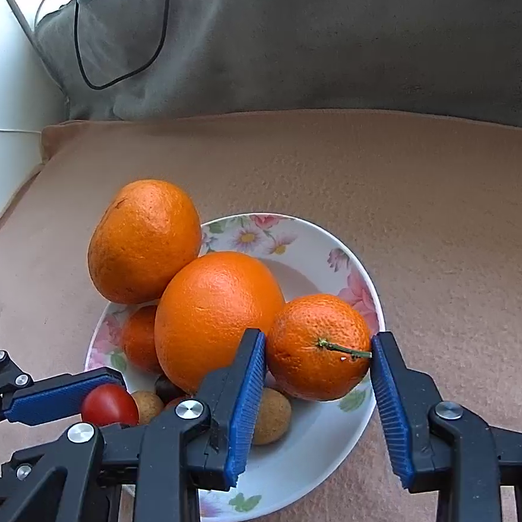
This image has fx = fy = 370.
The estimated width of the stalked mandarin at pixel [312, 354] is 3 cm.
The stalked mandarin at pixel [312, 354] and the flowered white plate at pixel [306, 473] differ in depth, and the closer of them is the stalked mandarin.
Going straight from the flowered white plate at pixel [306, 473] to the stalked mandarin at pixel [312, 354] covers 6 cm.
